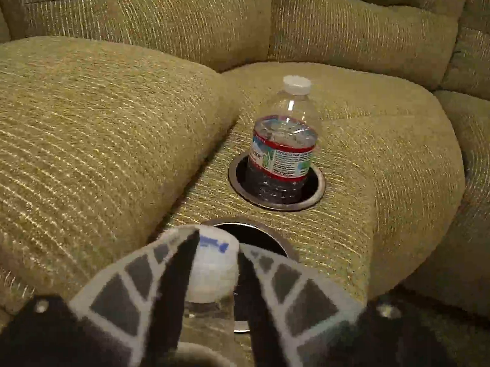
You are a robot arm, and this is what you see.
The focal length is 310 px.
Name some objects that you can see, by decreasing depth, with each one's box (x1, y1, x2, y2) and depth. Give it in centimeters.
1. metal cup holder: [228, 152, 326, 212]; 33.9 cm
2. metal cup holder: [203, 217, 299, 333]; 29.4 cm

